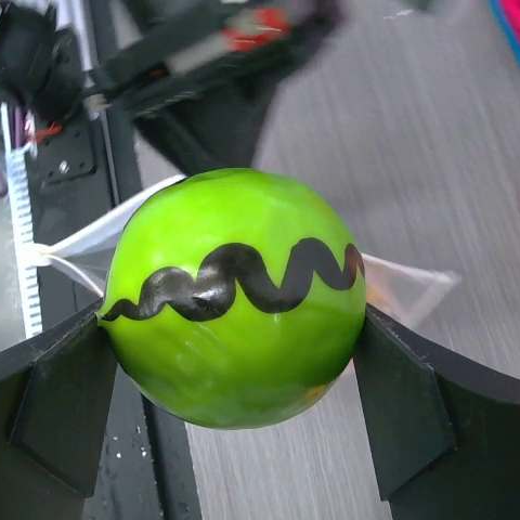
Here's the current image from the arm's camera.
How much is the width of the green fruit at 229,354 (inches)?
2.9
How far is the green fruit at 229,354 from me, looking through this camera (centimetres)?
10.5
